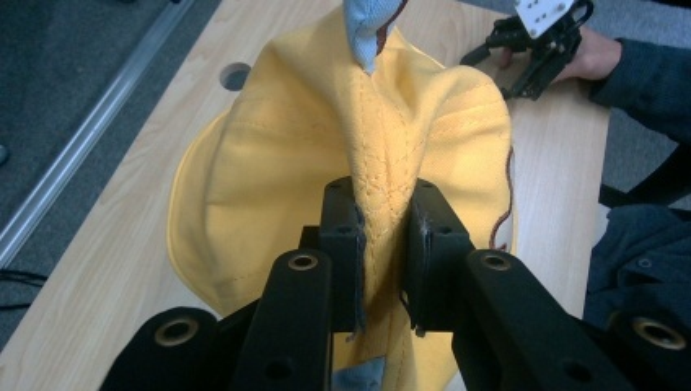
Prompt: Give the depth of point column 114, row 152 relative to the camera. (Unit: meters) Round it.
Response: 1.16 meters

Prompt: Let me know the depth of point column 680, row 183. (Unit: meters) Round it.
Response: 0.56 meters

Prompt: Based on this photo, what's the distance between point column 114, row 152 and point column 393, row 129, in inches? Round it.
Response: 52 inches

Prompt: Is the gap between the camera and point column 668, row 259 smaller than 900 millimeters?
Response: yes

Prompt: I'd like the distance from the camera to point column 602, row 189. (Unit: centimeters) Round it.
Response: 61 centimeters

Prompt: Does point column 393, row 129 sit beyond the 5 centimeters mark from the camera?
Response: yes

